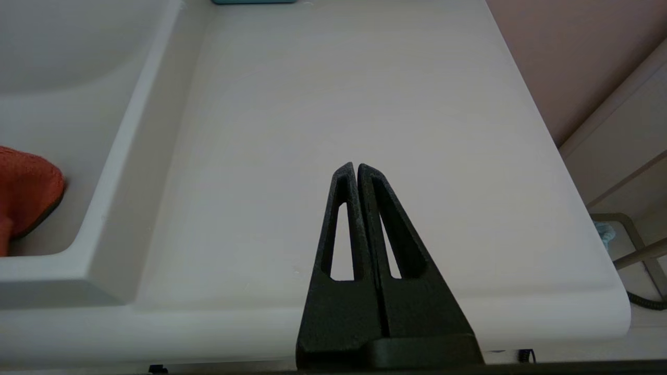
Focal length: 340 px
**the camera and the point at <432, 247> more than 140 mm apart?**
yes

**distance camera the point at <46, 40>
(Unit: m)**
0.415 m

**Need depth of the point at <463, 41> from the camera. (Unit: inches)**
16.2 in

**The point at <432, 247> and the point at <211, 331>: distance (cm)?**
18.2 cm

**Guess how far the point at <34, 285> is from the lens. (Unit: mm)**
219 mm

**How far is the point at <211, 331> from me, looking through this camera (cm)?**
24.0 cm

